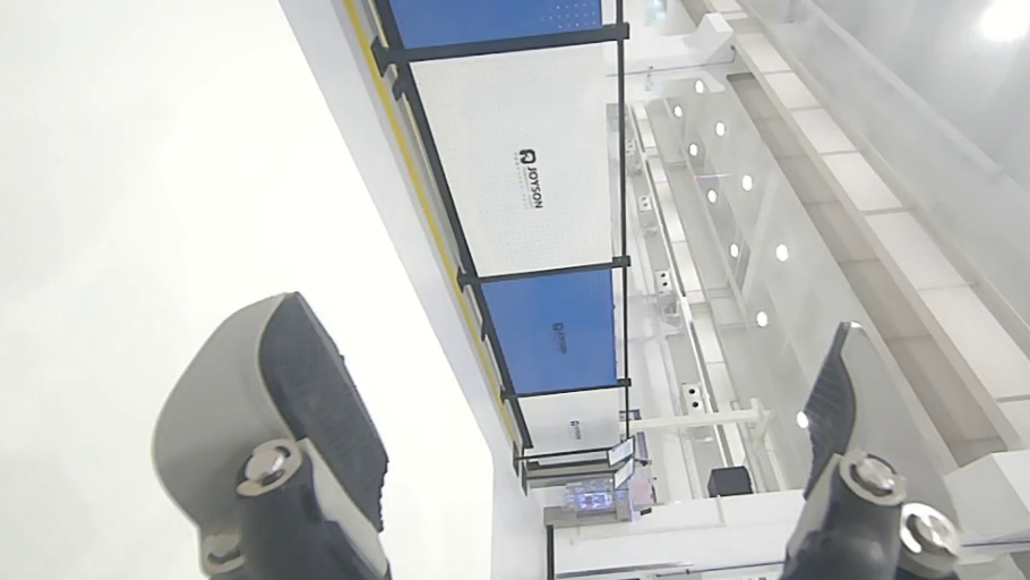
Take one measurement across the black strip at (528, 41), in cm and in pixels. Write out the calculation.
Actual size ~ 108.6 cm
Endpoints: (388, 58), (630, 30)
Apparent size = sqrt((630 - 388)**2 + (58 - 30)**2) = 244 px
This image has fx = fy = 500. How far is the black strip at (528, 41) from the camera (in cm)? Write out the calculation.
Depth = focal length * actual size / apparent size = 500 * 108.6 / 244 = 222.5 cm
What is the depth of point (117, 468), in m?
0.22
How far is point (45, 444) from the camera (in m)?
0.19
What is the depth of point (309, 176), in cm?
41.6
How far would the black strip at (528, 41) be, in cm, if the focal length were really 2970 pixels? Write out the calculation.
Depth = focal length * actual size / apparent size = 2970 * 108.6 / 244 = 1321.9 cm
